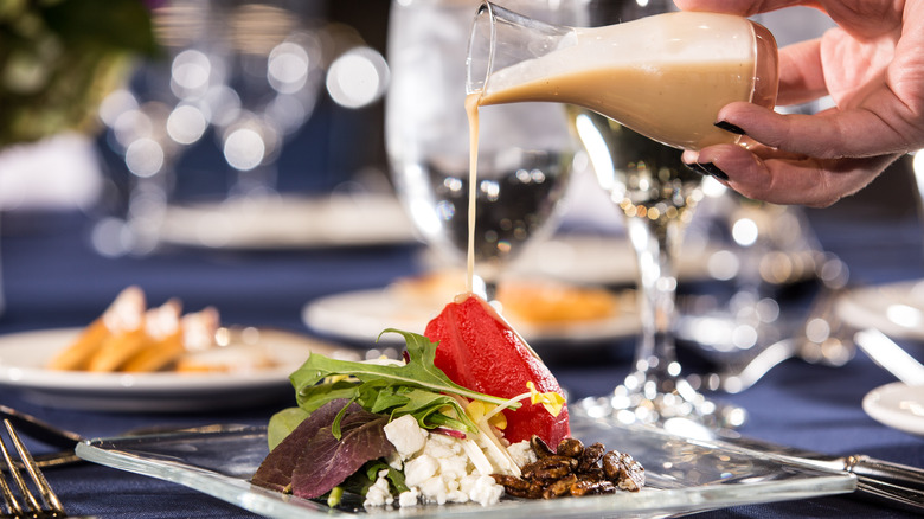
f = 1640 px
<question>How far does the camera sit from the green leaf at 391,373? Use centimeters. A rough figure will do. Tell me briefly.</question>
<answer>That's 54 cm.</answer>
<question>How far does the camera sit from the blurred plate in background at 421,309? Use centimeters. A rough figure will do. Tell me briefly.</question>
<answer>That's 87 cm.</answer>
<question>How far does the camera sit from the spot at 649,155? Use centimeters. A rough figure will do. Tell me briefly.</question>
<answer>That's 67 cm.</answer>
<question>How far does the camera sit from the spot at 669,416? Use centimeters. A rough figure will do. Tell me briefly.</question>
<answer>That's 67 cm.</answer>
<question>How far does the camera sit from the spot at 252,407? Use centimeters. A rough figure will do. Tell me briefly.</question>
<answer>That's 71 cm.</answer>
